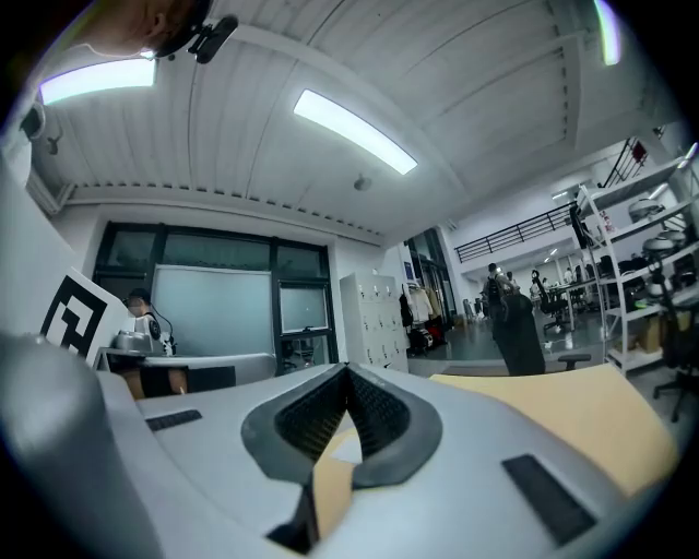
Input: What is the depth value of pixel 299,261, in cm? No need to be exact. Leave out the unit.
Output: 273
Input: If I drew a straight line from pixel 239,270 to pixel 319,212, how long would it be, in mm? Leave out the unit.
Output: 1454
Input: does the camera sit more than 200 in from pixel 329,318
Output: no
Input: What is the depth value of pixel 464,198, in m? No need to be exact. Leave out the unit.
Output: 2.04
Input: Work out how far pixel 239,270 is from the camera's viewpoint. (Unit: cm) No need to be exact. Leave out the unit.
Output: 207
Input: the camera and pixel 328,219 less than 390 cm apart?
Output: yes
